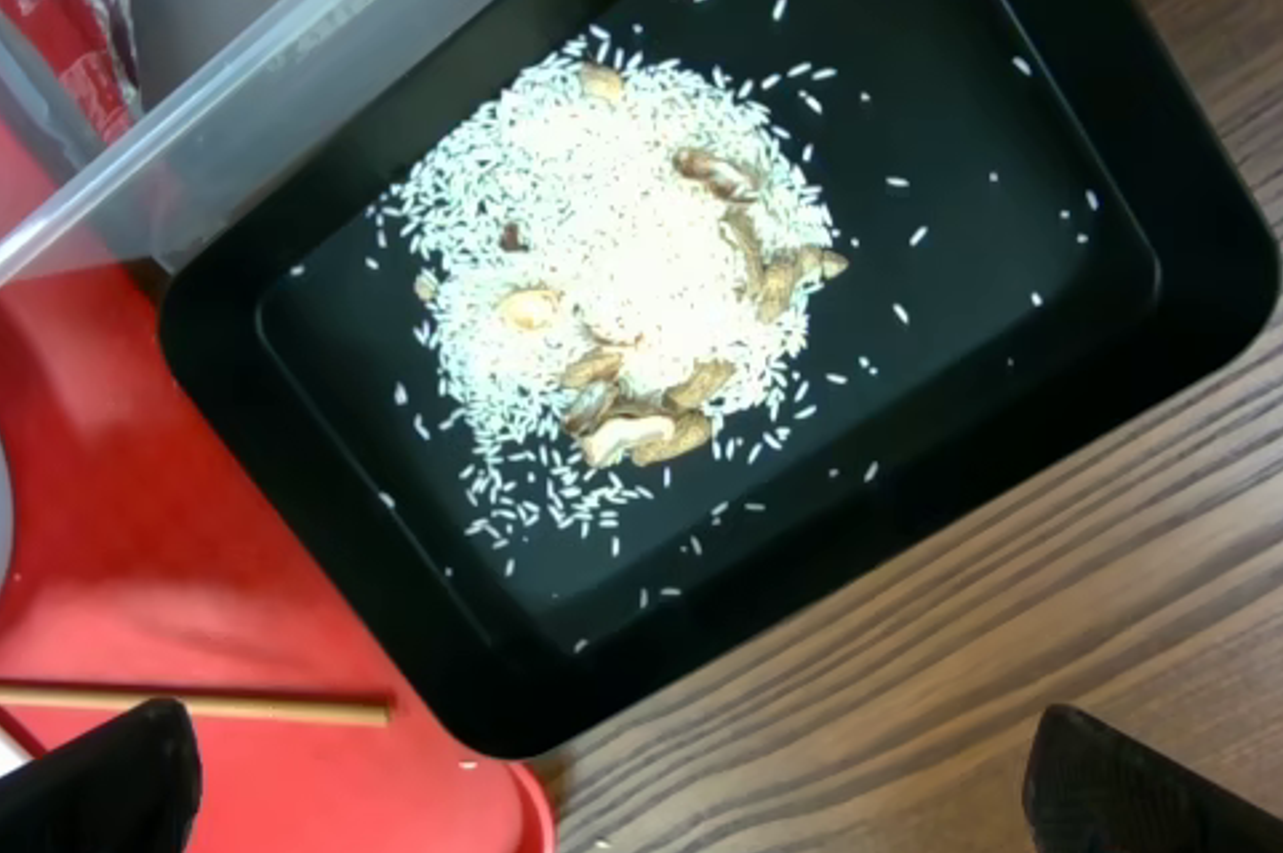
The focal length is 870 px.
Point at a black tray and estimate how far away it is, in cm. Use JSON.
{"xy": [532, 651], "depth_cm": 30.9}
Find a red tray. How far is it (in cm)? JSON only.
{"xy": [166, 593], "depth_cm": 32.4}
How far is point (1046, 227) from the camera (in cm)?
25.5
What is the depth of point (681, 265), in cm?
26.6
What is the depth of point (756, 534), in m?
0.288
